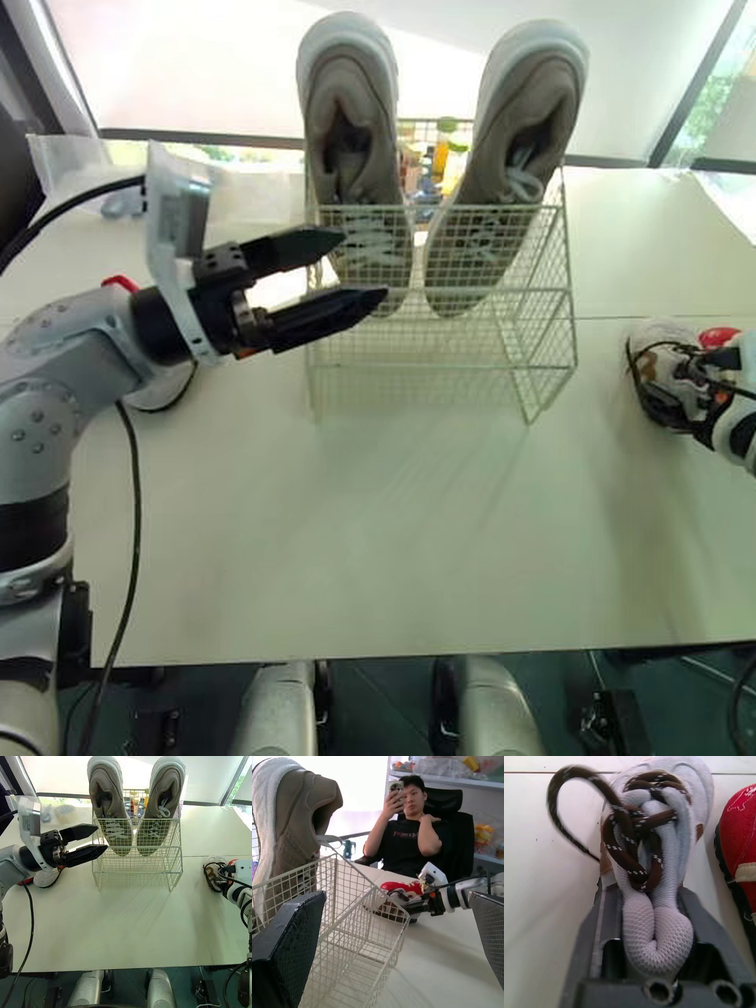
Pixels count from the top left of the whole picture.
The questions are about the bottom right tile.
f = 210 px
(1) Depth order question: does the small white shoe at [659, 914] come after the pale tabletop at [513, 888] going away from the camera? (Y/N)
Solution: N
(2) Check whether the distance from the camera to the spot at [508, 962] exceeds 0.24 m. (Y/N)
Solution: N
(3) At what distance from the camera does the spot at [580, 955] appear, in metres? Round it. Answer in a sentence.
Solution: The spot at [580, 955] appears at a camera distance of 0.06 m.
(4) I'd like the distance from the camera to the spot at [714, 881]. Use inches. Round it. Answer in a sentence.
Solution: From where the picture was taken, the spot at [714, 881] is about 5 in away.
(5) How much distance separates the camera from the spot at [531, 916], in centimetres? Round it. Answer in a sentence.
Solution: The spot at [531, 916] appears at a camera distance of 12 cm.
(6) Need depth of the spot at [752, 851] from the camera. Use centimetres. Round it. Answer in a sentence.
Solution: From the lens, the spot at [752, 851] is about 12 cm away.
